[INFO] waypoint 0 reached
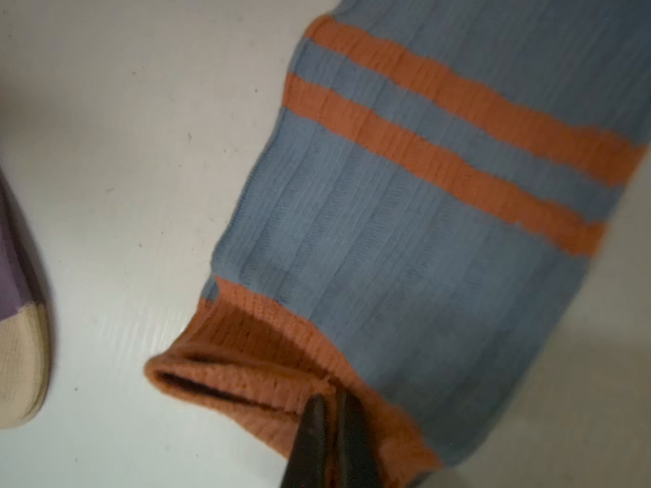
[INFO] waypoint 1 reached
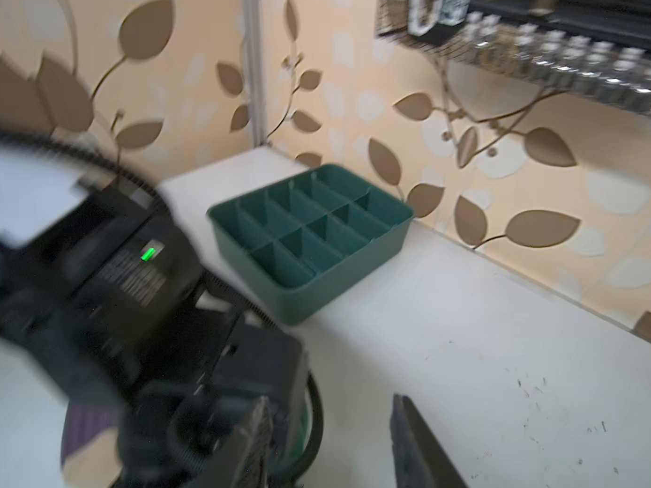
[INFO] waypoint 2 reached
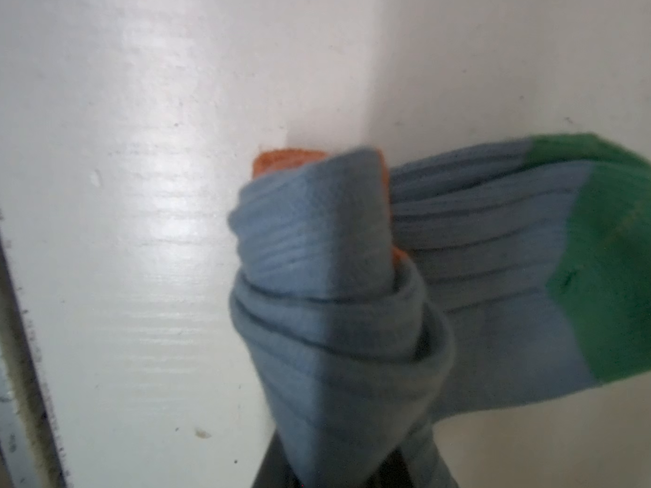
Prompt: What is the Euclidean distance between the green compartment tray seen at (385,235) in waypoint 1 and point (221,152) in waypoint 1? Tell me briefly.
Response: Approximately 61 cm.

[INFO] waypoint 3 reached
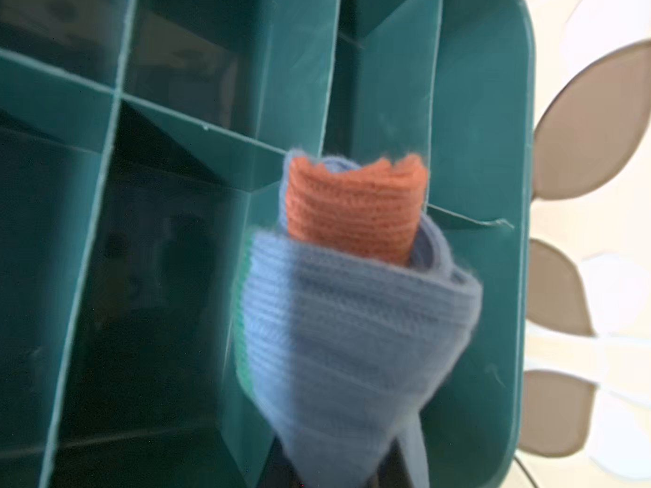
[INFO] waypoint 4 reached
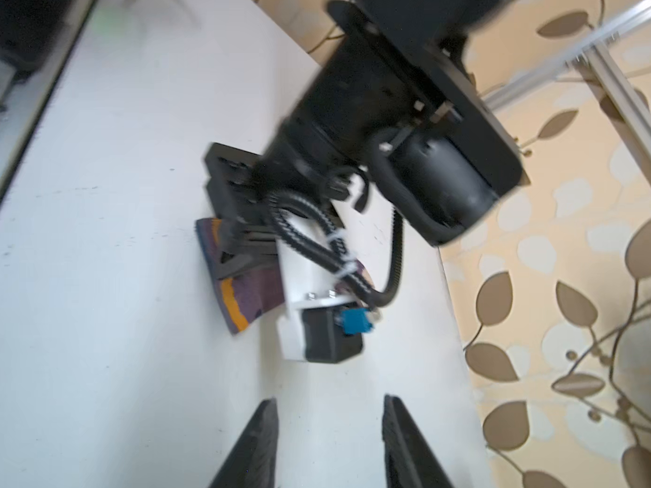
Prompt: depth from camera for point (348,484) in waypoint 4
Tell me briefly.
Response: About 33 cm.

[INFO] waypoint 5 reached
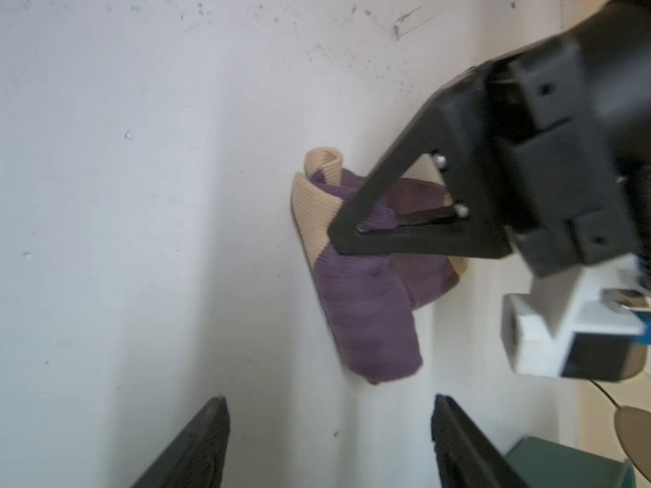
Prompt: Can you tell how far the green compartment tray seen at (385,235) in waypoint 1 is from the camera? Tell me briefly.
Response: Maybe 52 cm.

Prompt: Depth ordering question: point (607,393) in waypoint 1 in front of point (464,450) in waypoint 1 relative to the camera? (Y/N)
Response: N

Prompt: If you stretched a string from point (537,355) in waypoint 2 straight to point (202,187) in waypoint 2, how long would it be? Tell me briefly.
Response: About 12 cm.

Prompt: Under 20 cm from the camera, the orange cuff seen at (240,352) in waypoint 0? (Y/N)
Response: Y

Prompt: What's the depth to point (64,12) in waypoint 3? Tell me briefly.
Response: Somewhere near 13 cm.

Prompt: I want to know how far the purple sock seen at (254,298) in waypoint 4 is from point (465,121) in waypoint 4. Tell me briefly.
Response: About 23 cm.

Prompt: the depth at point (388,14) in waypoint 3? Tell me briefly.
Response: 18 cm or so.

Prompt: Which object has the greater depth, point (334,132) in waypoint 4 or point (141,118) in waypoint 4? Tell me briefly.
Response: That's point (141,118) in waypoint 4.

